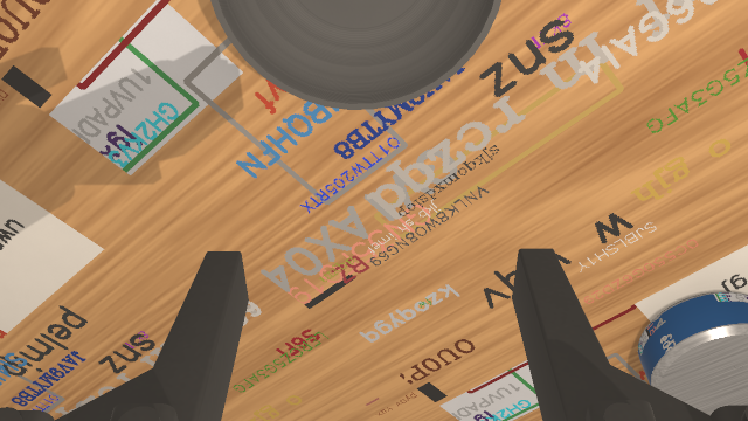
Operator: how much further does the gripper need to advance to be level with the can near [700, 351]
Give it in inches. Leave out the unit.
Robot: 7.7
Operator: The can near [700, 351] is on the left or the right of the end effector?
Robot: right
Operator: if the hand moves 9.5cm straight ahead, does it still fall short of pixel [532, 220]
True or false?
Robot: true
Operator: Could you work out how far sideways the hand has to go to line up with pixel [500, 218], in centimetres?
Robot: 7.1 right
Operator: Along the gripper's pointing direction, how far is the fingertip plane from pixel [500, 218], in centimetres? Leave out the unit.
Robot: 22.8
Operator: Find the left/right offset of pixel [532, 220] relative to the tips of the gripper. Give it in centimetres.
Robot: 8.9 right
